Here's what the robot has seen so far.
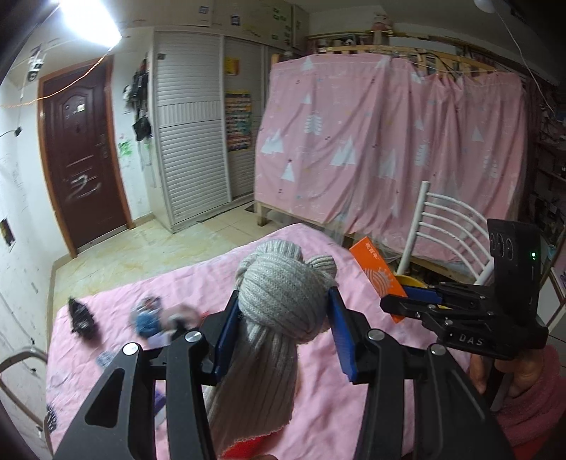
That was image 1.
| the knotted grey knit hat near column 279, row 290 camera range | 0.10 m |
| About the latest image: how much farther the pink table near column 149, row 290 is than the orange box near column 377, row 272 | 0.11 m |
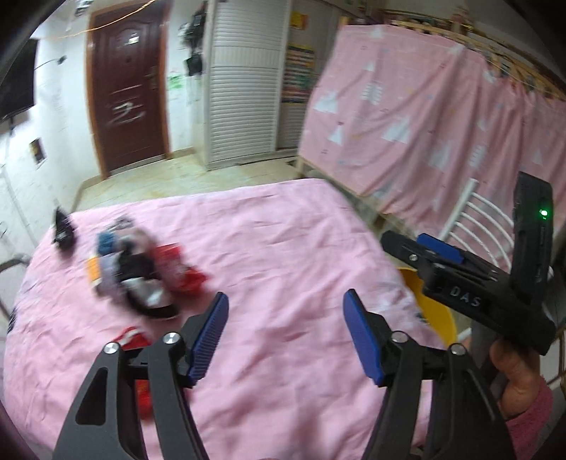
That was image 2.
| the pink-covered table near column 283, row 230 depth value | 0.29 m |
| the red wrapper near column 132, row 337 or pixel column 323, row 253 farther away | Pixel column 323, row 253 |
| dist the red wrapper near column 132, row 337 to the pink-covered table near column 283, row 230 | 0.22 m |
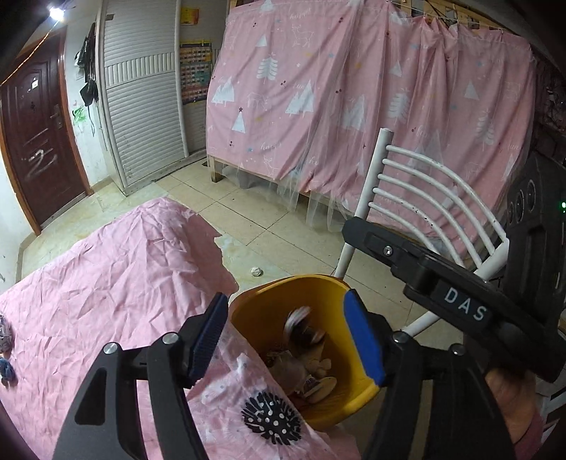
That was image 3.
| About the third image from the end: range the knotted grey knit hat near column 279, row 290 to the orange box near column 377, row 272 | 0.14 m |
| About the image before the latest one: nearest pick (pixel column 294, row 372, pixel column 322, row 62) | Pixel column 294, row 372 |
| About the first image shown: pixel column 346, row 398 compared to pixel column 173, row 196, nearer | Pixel column 346, row 398 |
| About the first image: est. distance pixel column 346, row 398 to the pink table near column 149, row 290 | 0.33 m |
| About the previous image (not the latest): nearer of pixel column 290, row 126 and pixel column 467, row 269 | Pixel column 467, row 269 |
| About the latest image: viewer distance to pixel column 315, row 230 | 1.41 m |
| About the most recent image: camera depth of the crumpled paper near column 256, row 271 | 1.14 m |
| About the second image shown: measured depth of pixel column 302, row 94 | 1.98 m |
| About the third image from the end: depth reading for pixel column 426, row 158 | 1.07 m |
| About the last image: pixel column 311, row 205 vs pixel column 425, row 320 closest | Pixel column 425, row 320 |
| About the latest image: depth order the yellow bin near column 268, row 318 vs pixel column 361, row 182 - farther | Pixel column 361, row 182 |
